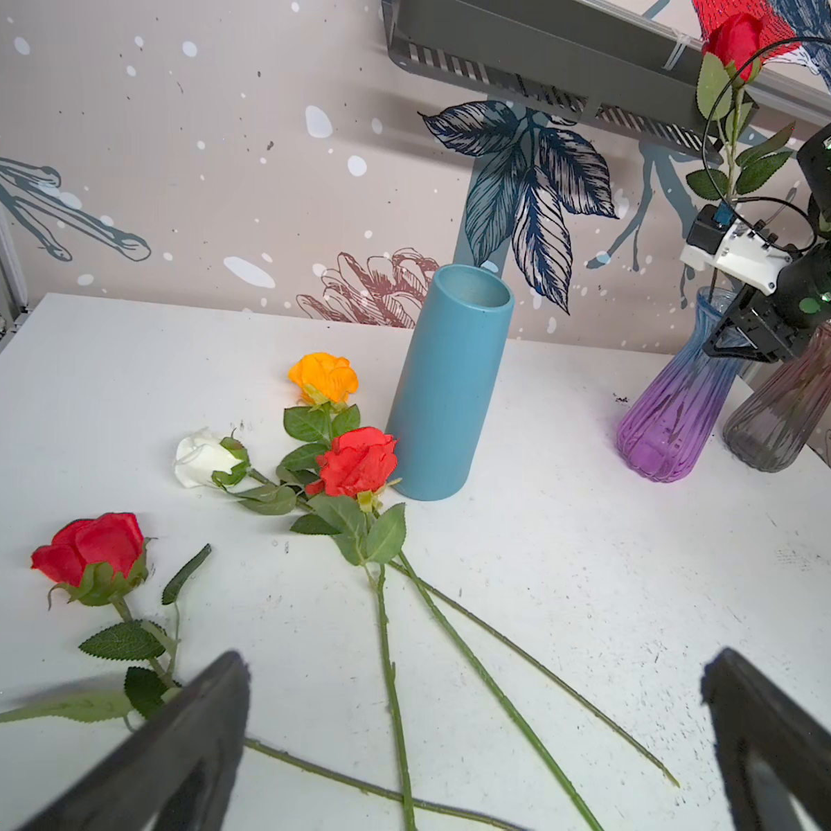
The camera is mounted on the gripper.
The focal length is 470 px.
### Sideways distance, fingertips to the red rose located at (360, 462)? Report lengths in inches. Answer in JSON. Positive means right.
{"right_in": -3.8}

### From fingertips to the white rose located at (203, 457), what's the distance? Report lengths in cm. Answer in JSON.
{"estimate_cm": 39.8}

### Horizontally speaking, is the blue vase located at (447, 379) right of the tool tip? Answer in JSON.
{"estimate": false}

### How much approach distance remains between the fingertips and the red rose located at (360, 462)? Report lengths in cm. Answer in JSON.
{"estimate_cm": 28.4}

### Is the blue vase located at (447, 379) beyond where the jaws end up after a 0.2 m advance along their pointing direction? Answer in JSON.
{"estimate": true}

